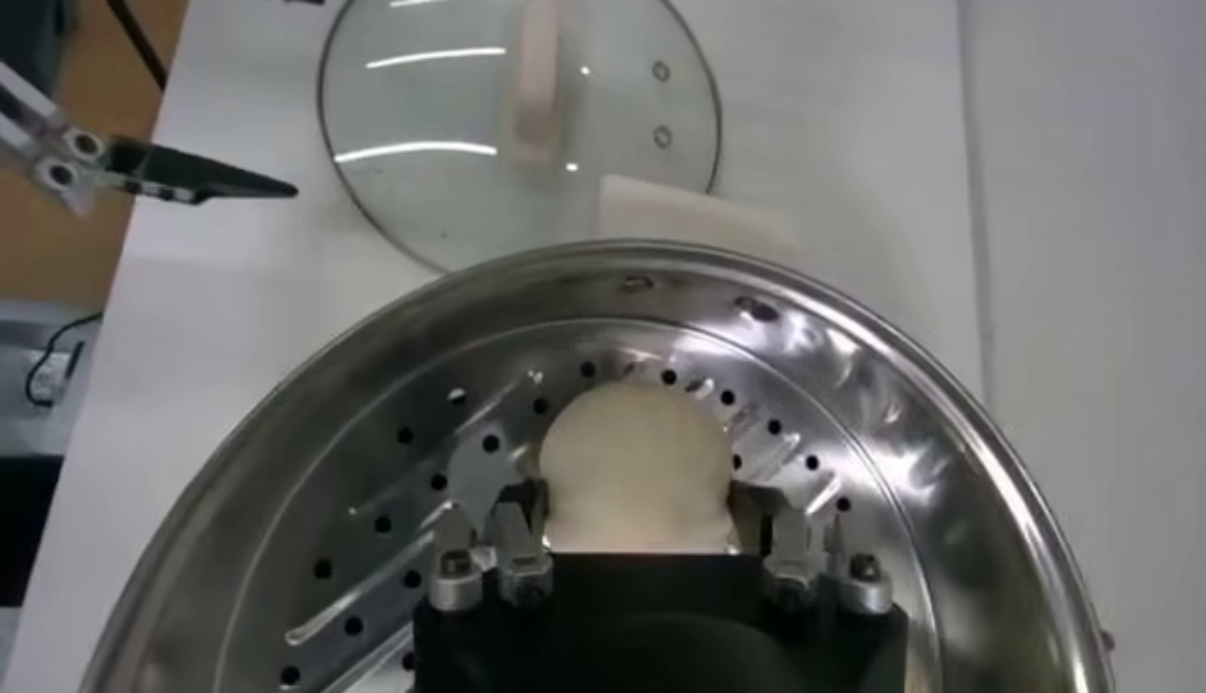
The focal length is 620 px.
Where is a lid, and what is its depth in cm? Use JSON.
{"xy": [496, 102], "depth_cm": 42.7}
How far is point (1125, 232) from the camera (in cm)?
46.6
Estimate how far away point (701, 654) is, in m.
0.126
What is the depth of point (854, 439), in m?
0.261
